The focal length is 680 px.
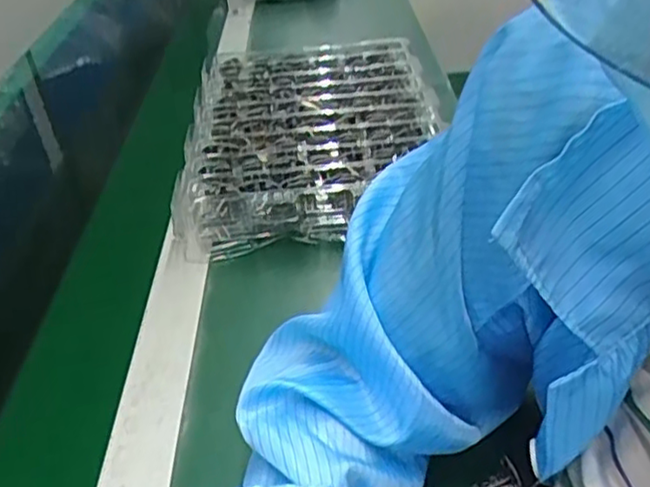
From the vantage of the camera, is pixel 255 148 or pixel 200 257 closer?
pixel 200 257

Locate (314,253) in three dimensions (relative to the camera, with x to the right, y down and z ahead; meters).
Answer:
(-0.010, 0.010, 0.648)

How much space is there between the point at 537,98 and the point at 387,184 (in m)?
0.146

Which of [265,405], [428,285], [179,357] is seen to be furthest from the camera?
[179,357]

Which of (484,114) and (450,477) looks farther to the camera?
(450,477)

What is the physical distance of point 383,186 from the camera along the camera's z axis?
0.401m

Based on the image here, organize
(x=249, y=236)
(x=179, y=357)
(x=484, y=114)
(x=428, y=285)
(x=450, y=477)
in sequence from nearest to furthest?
(x=484, y=114)
(x=428, y=285)
(x=450, y=477)
(x=179, y=357)
(x=249, y=236)

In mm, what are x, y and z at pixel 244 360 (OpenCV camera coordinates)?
(-64, 94, 545)

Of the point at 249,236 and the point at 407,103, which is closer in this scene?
the point at 249,236

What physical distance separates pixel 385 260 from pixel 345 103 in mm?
447

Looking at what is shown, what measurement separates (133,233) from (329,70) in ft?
1.089

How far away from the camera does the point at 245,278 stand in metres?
0.625

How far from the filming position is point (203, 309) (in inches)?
22.58

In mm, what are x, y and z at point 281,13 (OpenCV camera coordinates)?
(-74, -398, 1178)

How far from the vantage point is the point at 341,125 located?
0.737 meters

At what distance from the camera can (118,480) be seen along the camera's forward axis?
448mm

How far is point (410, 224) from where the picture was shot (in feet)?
1.132

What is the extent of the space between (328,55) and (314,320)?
617 mm

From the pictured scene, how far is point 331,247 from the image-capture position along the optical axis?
646mm

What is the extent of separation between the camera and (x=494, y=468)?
1.428 feet

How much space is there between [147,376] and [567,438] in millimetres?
345

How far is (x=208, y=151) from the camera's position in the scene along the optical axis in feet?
2.281

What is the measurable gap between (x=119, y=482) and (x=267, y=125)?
0.424 m
